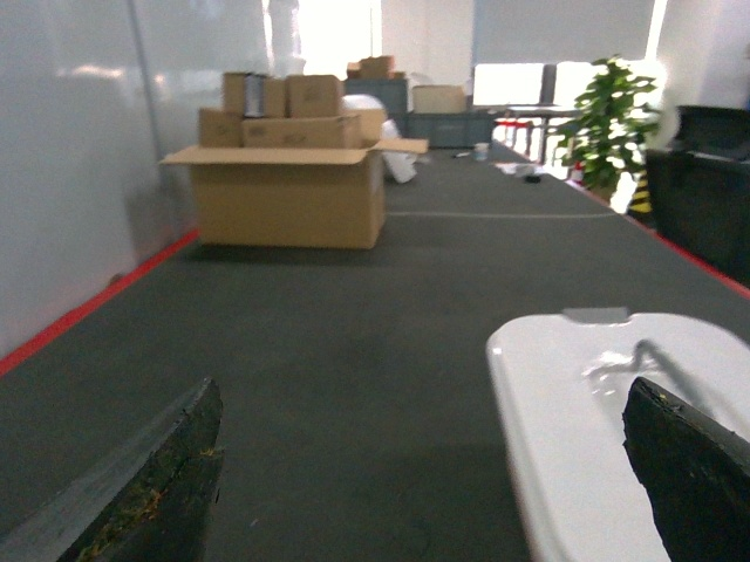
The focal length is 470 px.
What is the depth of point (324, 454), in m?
0.538
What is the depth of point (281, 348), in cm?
75.8
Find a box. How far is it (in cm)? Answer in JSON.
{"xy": [316, 96], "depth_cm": 112.8}
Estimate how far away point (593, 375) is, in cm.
40.0
